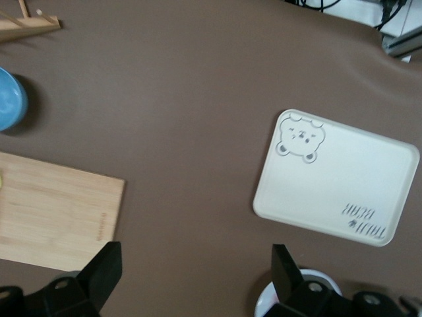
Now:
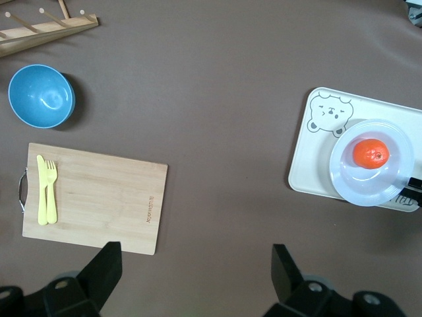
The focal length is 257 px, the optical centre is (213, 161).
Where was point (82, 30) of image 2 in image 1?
[42, 32]
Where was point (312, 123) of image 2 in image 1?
[282, 146]
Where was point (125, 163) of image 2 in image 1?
[78, 175]
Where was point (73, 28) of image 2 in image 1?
[31, 28]
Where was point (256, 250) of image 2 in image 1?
[215, 278]
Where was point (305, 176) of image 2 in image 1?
[271, 201]
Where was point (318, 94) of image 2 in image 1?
[289, 116]
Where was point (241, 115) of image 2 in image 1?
[206, 132]
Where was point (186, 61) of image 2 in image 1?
[152, 72]
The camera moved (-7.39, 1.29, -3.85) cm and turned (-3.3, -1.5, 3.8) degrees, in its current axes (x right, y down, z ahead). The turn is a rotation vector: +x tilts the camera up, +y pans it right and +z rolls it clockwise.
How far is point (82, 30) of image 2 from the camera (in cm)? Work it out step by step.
Same point in image 1: (42, 32)
Lens distortion: small
Without the rotation = (42, 32) rotated by (3.3, 1.5, -3.8) degrees = (38, 27)
Parallax in x = 38 - 82 = -44 px
Pixels from centre = 38 - 213 = -175 px
Depth = (focal length * move right - pixels from centre * move ahead) / parallax = (257 * (-7.39) - (-175) * (-3.85)) / (-44) = (-1899.23 - 673.75) / (-44) = -2572.98 / (-44) = 58.5 cm
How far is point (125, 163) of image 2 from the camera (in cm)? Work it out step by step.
Same point in image 1: (78, 175)
Lens distortion: small
Without the rotation = (78, 175) rotated by (3.3, 1.5, -3.8) degrees = (87, 169)
Parallax in x = 87 - 125 = -38 px
Pixels from centre = 87 - 213 = -126 px
Depth = (focal length * move right - pixels from centre * move ahead) / parallax = (257 * (-7.39) - (-126) * (-3.85)) / (-38) = (-1899.23 - 485.1) / (-38) = -2384.33 / (-38) = 62.7 cm
